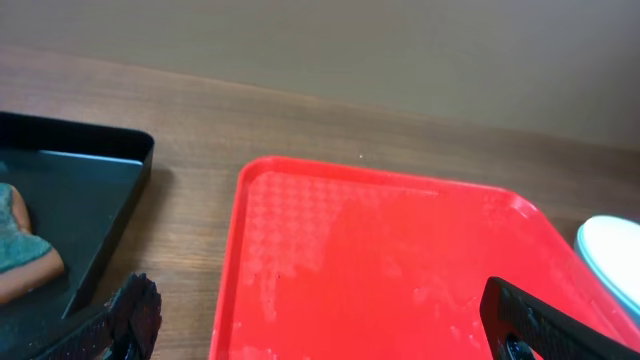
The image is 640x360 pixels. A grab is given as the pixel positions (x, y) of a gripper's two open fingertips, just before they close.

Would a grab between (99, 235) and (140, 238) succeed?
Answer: Yes

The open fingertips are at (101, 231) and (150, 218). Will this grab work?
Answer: Yes

